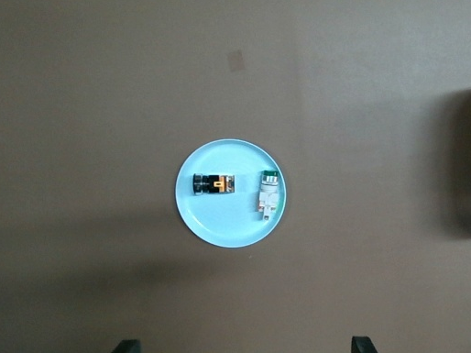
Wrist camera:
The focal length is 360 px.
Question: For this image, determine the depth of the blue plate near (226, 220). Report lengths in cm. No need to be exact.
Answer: 62 cm

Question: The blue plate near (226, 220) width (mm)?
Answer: 187 mm

